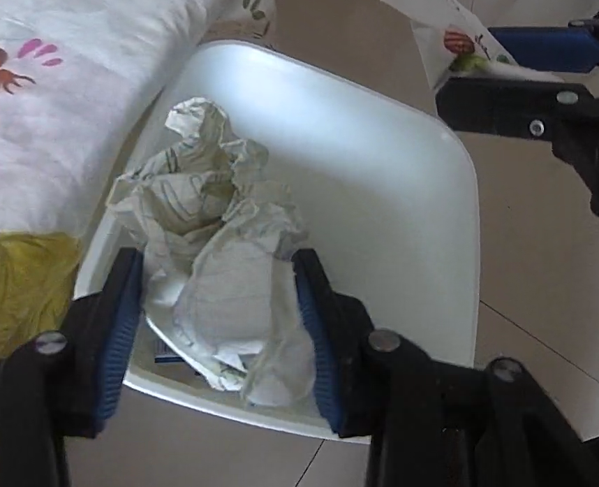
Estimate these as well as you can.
> Need depth of the white trash bin @ 376,148 from the camera. A rough figure will do.
approximately 32cm
> Is the crumpled white paper wad @ 223,246 located more distant from the camera compared to the bag @ 439,22? (yes/no)
no
> How far away from the viewer does point 204,49 sit? A rough figure will do.
approximately 23cm
> Is point 509,159 at a shallower depth than point 305,129? (yes/no)
no
> Find the depth of point 377,166. A rough figure will do.
approximately 34cm
> Looking at this photo, what's the depth of point 208,406? A rough figure will do.
approximately 18cm
> Need the closer of point 200,404 and point 226,186 to the camera.
point 226,186
